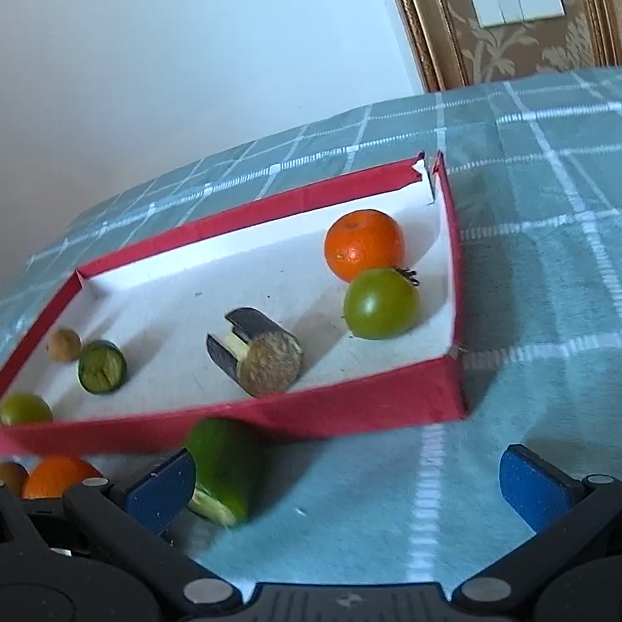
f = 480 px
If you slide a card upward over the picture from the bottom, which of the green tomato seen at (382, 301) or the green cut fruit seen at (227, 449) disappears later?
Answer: The green tomato.
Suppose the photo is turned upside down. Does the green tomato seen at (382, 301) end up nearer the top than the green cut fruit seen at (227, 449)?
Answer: No.
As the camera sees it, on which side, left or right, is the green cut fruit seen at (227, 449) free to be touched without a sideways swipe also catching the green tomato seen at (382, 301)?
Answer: Left.
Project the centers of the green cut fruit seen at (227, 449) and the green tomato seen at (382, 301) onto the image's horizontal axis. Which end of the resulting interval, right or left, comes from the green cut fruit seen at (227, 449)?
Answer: Left.
